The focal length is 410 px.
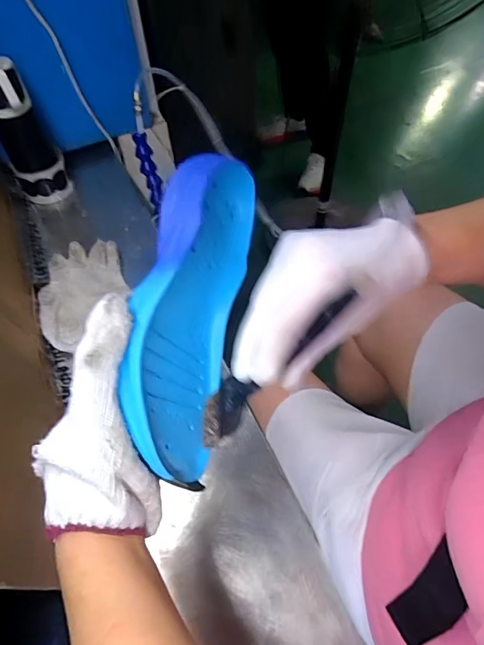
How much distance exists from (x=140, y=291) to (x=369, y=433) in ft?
0.997

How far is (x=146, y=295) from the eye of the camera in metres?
0.256

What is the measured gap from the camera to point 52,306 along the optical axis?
557 millimetres

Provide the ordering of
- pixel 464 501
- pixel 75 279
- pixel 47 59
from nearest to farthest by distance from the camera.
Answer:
pixel 464 501 < pixel 75 279 < pixel 47 59

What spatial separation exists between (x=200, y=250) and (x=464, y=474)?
22.8 centimetres

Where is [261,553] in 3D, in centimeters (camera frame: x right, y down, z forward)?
(1.8, 23.0, 40.4)

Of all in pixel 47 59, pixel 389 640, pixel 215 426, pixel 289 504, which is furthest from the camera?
pixel 47 59

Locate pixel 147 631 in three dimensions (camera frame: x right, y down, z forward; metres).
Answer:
(-0.045, 0.147, 0.192)

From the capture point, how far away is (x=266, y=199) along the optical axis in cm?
177.3

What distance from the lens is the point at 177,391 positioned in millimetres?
281

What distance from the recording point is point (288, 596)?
382 millimetres

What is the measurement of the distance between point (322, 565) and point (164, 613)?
0.786 feet

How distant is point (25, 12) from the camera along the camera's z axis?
1.976ft

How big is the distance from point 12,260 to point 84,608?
51.0cm

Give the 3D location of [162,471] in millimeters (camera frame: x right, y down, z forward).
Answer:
(-47, 87, 238)

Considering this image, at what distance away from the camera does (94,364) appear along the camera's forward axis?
227mm

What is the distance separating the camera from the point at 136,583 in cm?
20.9

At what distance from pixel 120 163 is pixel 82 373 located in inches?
26.95

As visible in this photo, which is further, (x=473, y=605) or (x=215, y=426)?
(x=215, y=426)

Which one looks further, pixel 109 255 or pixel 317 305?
pixel 109 255

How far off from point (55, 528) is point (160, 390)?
0.095m

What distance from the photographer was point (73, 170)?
30.31 inches

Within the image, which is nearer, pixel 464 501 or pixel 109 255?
pixel 464 501
